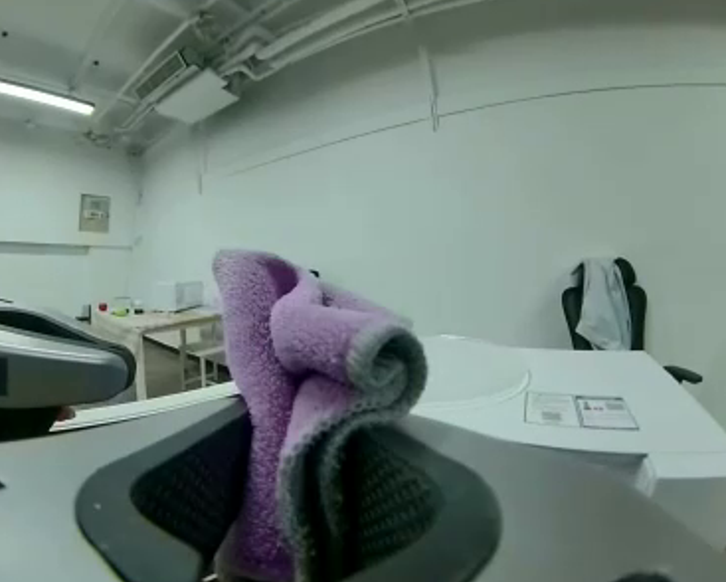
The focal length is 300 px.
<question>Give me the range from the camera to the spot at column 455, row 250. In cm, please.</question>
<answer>191.5</answer>
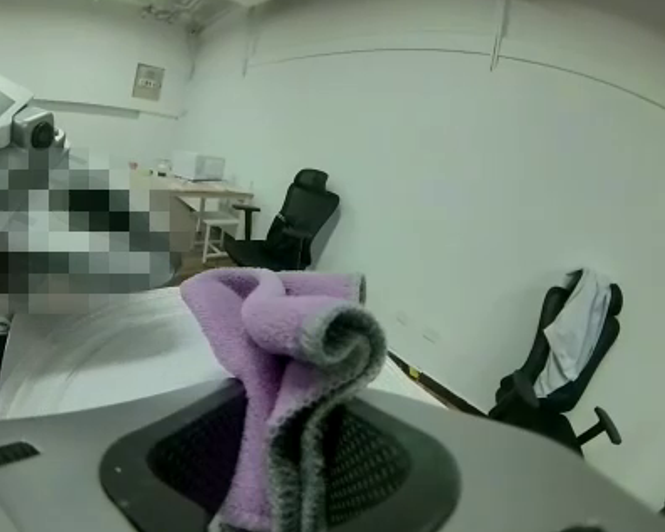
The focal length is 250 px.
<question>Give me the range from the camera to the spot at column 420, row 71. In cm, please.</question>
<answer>145.1</answer>
